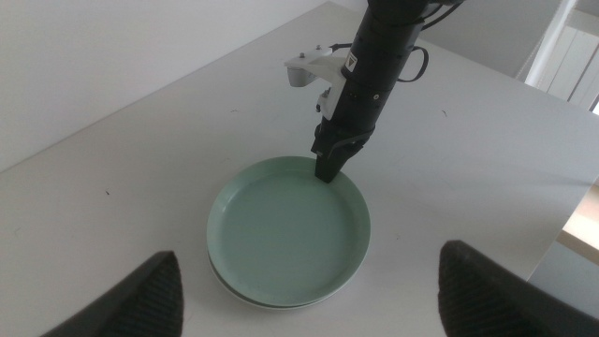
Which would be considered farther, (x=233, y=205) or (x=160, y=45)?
(x=160, y=45)

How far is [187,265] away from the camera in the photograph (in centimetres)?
49.7

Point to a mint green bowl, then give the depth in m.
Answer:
(285,234), 0.522 m

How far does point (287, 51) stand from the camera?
81.8 centimetres

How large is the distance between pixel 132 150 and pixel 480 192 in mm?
501

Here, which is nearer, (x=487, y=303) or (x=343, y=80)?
(x=487, y=303)

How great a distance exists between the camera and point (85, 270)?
1.624 feet

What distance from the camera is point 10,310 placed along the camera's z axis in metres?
0.461

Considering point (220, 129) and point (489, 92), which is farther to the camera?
point (489, 92)

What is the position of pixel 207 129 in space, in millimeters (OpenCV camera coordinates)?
(-152, -65, 666)

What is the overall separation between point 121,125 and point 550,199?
63.4cm

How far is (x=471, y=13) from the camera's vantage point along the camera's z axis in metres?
0.866

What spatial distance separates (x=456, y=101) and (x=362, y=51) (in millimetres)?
371

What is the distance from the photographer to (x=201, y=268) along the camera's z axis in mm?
495

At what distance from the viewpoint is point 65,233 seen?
532 millimetres

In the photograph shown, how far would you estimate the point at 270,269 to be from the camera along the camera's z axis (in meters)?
0.489

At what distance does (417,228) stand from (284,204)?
17.2 centimetres

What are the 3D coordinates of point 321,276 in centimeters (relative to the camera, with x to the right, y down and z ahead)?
(2.0, 12.0, 48.1)
